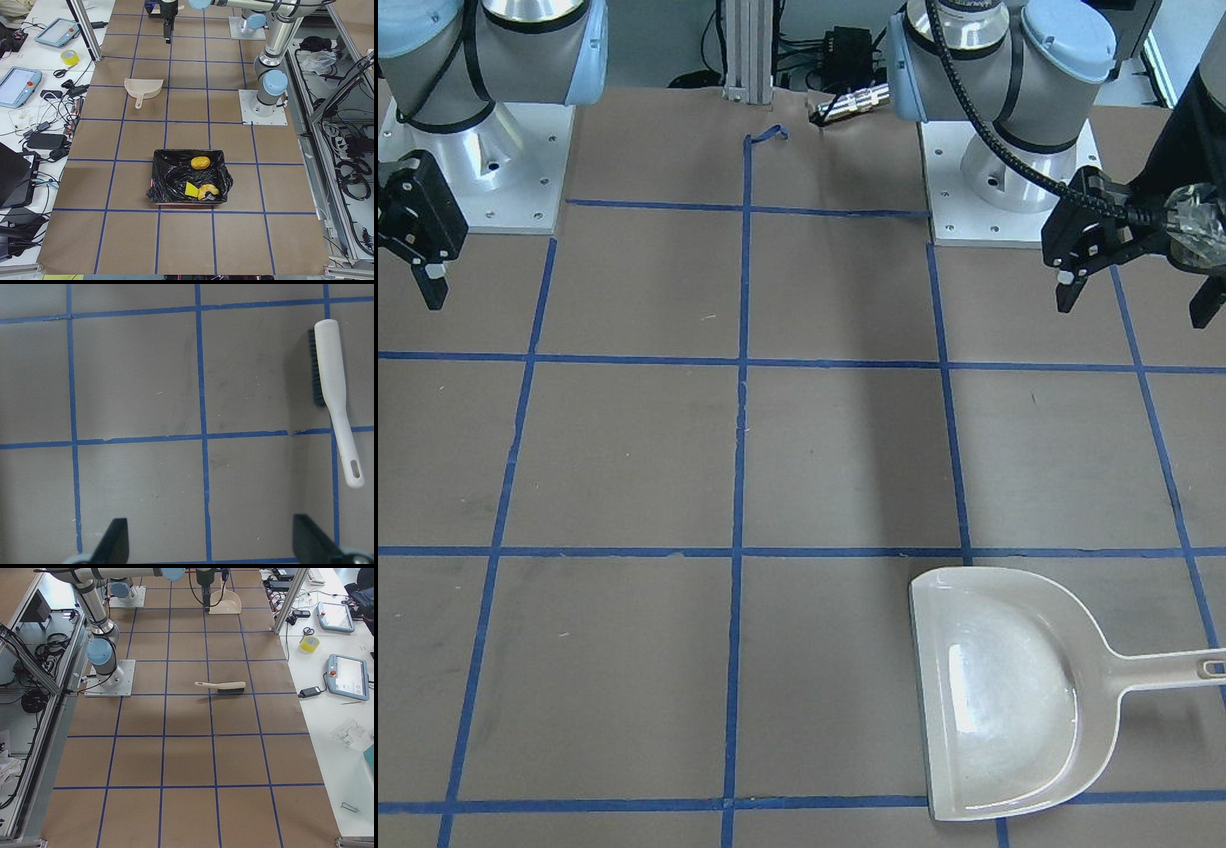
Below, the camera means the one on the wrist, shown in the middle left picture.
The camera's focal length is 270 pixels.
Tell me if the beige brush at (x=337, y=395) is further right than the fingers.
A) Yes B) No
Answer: A) Yes
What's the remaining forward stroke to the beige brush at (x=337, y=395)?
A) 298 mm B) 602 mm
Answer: A) 298 mm
